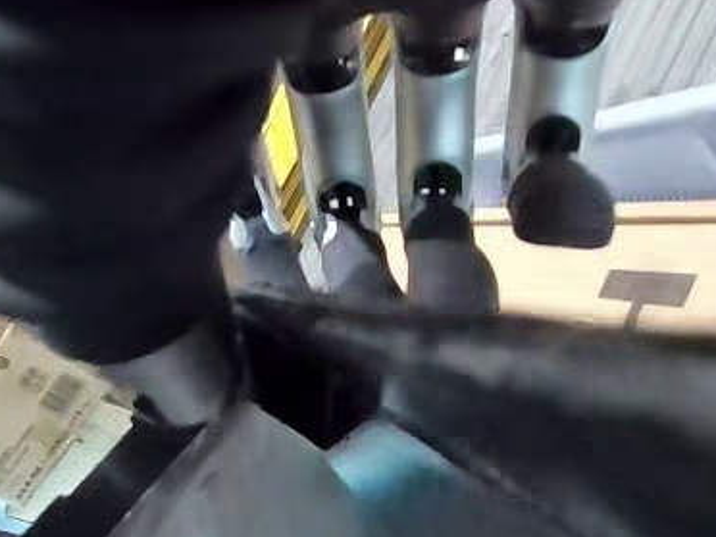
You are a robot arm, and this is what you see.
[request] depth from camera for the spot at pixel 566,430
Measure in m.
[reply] Depth: 0.06 m.
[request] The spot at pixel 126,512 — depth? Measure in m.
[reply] Somewhere near 0.08 m.
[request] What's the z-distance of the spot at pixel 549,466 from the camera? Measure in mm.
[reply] That's 63 mm.
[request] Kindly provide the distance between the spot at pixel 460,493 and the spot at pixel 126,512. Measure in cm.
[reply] Best guess: 5 cm.
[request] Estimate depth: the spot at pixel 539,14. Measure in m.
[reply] The spot at pixel 539,14 sits about 0.11 m away.
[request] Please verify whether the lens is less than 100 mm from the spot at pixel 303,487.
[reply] yes
